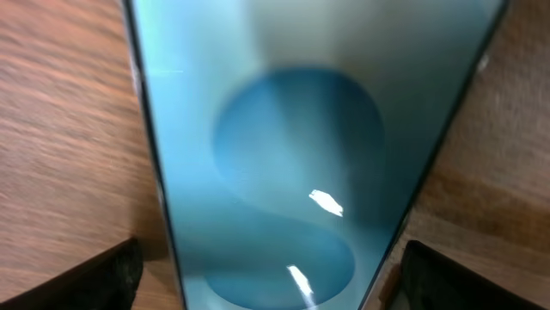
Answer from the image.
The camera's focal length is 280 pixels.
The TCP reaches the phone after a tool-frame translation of 0.3 inches right, 2.2 inches up and 0.2 inches back.
